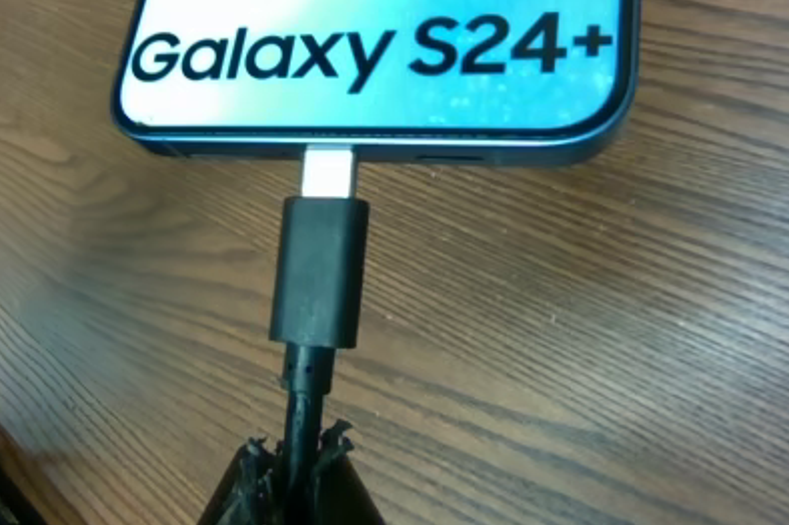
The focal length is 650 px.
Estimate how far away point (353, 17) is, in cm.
9.1
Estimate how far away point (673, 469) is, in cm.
21.3
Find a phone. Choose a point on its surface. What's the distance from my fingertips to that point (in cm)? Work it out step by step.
Where the fingertips would meet: at (307, 480), depth ≈ 9.5 cm
Phone: at (397, 21), depth ≈ 8.8 cm
Ahead = object depth - fingertip depth = 8.8 - 9.5 = -0.7 cm
Right of the fingertips ≈ 1.2 cm
Down from the fingertips ≈ -6.5 cm
Straight-line distance = √(ahead² + right² + down²) = √((-0.7)² + 1.2² + (-6.5)²) = 6.6 cm
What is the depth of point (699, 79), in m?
0.23
